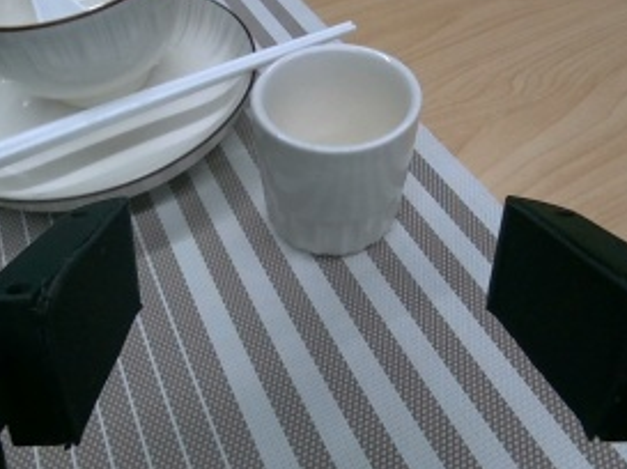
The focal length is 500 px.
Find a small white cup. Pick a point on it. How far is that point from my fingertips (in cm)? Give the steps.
Where the fingertips would meet: at (307, 226), depth ≈ 10.8 cm
Small white cup: at (336, 97), depth ≈ 22.2 cm
Ahead = object depth - fingertip depth = 22.2 - 10.8 = 11.4 cm
Right of the fingertips ≈ 1.8 cm
Down from the fingertips ≈ -6.2 cm
Distance = √(ahead² + right² + down²) = √(11.4² + 1.8² + (-6.2)²) = 13.1 cm
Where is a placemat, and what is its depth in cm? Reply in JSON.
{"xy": [327, 394], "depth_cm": 19.2}
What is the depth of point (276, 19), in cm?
34.7
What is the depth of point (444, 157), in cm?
26.0
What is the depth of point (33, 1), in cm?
27.7
